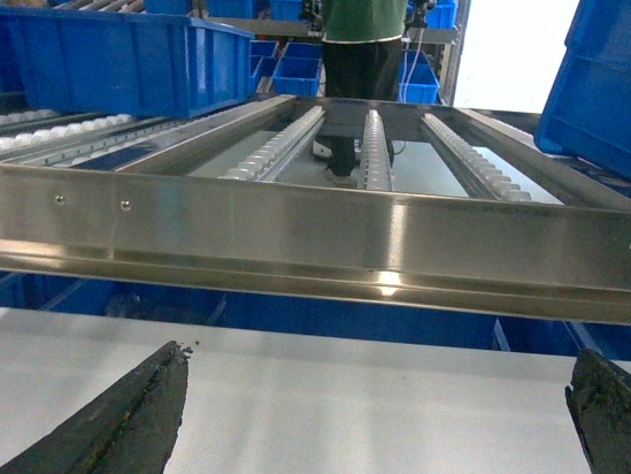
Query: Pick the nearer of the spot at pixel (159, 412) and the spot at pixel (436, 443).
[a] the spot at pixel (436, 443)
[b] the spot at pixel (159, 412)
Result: b
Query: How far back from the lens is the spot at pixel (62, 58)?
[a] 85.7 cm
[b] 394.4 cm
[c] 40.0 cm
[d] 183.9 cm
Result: a
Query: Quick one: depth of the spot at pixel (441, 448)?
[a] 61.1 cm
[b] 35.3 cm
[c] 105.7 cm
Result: b
